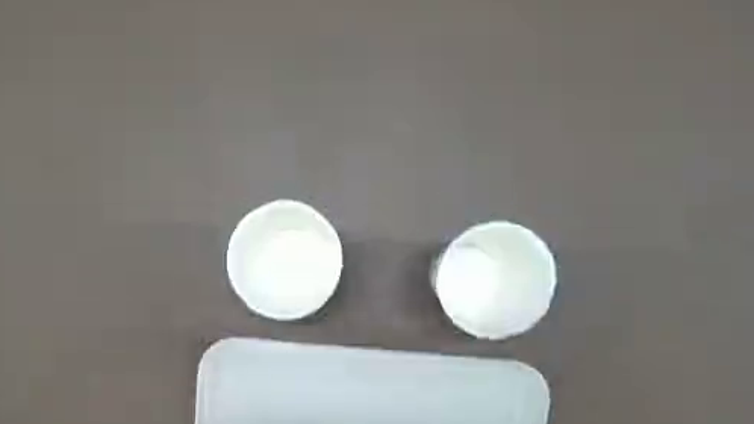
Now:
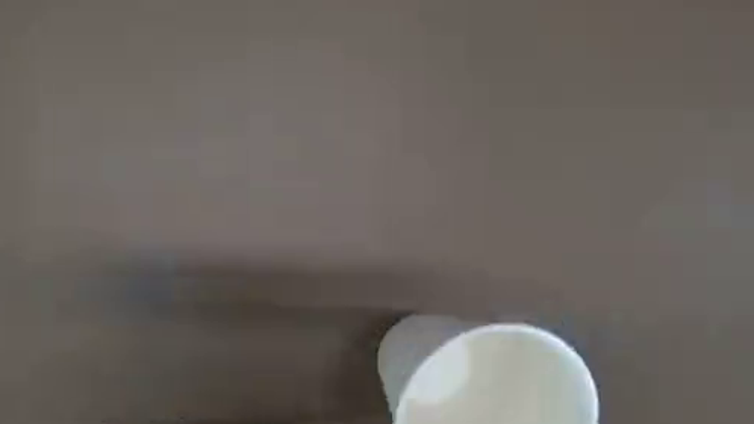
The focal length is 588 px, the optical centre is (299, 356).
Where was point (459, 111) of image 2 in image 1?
[475, 112]
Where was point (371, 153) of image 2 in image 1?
[420, 142]
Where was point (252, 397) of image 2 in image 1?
[349, 302]
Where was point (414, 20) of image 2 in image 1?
[443, 59]
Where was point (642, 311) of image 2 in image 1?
[610, 235]
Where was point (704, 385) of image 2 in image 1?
[660, 285]
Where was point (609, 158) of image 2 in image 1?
[577, 135]
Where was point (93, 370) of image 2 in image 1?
hidden
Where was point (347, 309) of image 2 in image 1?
[409, 242]
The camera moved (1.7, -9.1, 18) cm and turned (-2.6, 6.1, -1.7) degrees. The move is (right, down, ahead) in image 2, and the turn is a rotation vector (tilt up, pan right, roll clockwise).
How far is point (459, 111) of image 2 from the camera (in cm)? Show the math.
In image 1: (475, 112)
Lens distortion: small
Corrected for the turn = (475, 112) rotated by (2.6, -6.1, 1.7) degrees = (419, 91)
Parallax in x = 419 - 459 = -40 px
Pixels from centre = 419 - 299 = 120 px
Depth = (focal length * move right - pixels from centre * move ahead) / parallax = (588 * 1.7 - 120 * 18) / (-40) = (999.6 - 2160) / (-40) = -1160.4 / (-40) = 29.0 cm
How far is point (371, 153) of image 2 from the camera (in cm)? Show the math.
In image 1: (420, 142)
Lens distortion: small
Corrected for the turn = (420, 142) rotated by (2.6, -6.1, 1.7) degrees = (364, 118)
Parallax in y = 118 - 153 = -35 px
Pixels from centre = 118 - 356 = -238 px
Depth = (focal length * move down - pixels from centre * move ahead) / parallax = (588 * (-9.1) - (-238) * 18) / (-35) = (-5350.8 - (-4284)) / (-35) = -1066.8 / (-35) = 30.5 cm
